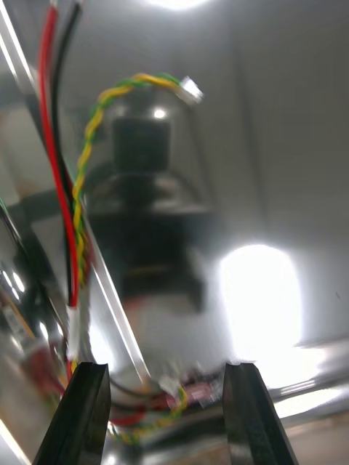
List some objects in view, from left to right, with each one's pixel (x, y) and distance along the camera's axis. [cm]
1. yellow green twisted cable: [107, 97]; 9.4 cm
2. yellow green twisted cable: [134, 437]; 14.5 cm

